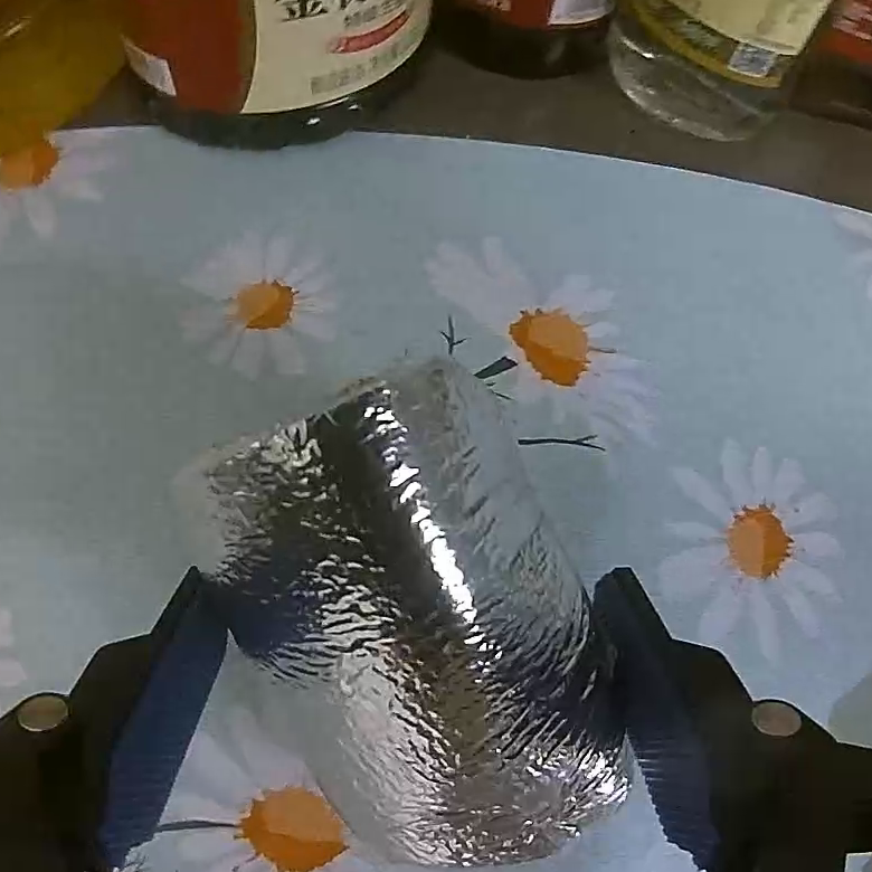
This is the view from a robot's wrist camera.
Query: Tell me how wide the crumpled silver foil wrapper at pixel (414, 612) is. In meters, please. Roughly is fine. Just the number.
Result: 0.05
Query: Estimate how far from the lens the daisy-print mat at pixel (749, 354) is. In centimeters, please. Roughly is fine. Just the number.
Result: 18
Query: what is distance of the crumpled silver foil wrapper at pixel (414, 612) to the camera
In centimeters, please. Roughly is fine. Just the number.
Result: 9
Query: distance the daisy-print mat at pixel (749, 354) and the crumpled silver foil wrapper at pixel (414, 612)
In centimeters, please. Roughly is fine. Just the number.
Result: 14
